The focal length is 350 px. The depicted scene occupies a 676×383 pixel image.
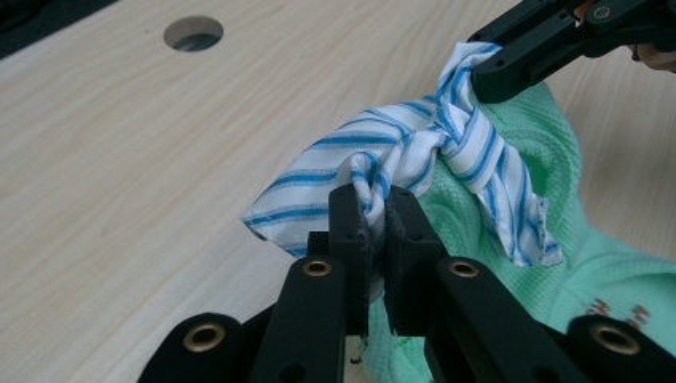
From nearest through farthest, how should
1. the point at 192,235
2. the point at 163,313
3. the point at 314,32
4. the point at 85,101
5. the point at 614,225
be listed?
the point at 163,313, the point at 192,235, the point at 614,225, the point at 85,101, the point at 314,32

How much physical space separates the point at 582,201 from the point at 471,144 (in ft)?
0.579

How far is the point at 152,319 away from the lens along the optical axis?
0.179 m

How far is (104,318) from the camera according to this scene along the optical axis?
0.178 metres

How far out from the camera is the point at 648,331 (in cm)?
19.0

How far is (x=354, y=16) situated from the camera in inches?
12.57

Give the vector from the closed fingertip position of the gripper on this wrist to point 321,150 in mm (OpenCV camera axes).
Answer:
(-15, -21, 1)

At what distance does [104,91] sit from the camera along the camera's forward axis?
25.7cm

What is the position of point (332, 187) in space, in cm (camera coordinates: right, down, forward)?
(-0.2, -0.1, 11.0)

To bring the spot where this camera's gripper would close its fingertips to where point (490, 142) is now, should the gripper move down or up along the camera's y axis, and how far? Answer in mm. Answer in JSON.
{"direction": "up", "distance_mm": 23}

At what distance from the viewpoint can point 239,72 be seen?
0.275 m

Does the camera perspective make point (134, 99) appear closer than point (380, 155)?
No

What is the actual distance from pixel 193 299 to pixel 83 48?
237 millimetres

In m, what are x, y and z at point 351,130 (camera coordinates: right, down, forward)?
(0.005, -0.021, 0.117)

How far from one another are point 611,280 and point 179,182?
10.61 inches

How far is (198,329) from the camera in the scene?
0.059 m

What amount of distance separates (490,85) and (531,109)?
3.5 centimetres

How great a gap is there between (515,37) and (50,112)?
296 millimetres

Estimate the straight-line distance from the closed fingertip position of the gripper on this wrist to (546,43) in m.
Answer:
0.088

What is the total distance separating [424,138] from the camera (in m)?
0.103

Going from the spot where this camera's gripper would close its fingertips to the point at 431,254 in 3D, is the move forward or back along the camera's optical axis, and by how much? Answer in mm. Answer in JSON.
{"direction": "back", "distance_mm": 39}

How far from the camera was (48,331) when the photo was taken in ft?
0.572

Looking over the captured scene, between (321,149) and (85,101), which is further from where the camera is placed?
(85,101)

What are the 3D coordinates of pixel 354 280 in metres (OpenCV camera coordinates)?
(0.004, 0.020, 0.077)

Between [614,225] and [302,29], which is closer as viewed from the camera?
[614,225]

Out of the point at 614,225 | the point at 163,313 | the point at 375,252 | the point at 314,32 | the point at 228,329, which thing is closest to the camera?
the point at 228,329

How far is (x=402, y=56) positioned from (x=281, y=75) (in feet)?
0.344
